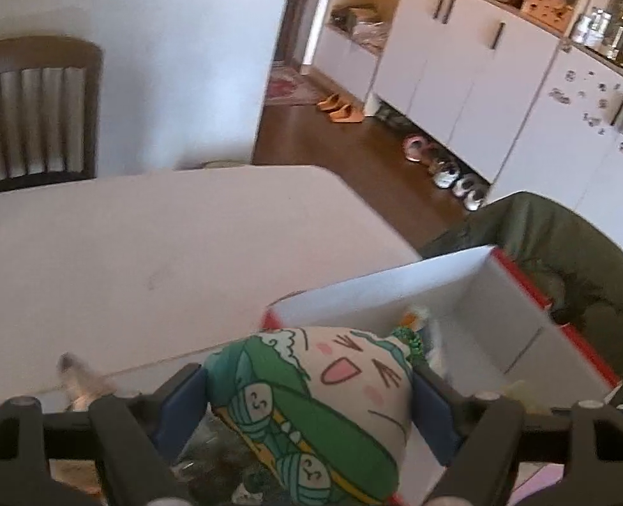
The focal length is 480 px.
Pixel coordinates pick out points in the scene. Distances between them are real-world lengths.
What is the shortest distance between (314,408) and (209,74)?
4.371 ft

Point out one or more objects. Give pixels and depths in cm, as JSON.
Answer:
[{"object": "cartoon pouch", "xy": [315, 402], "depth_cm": 12.6}]

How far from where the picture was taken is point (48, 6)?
2.960ft

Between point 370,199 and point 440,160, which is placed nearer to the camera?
point 370,199

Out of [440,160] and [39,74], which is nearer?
[39,74]

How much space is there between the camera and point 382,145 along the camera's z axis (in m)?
2.616

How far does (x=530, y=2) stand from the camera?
1.908 metres

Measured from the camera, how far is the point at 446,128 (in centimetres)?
232.0

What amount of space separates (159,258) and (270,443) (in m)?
0.418

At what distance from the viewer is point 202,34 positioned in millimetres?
1196

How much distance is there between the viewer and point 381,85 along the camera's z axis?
2634 mm

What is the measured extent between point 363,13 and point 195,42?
6.227 feet

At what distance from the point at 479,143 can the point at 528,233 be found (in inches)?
58.14

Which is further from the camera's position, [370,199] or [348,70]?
[348,70]

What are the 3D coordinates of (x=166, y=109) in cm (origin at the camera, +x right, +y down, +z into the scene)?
(-41.8, -41.7, 129.4)

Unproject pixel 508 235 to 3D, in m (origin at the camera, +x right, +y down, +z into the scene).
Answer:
(0.375, -0.034, 0.854)

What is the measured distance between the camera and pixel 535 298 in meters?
0.456

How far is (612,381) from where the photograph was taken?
0.387 meters
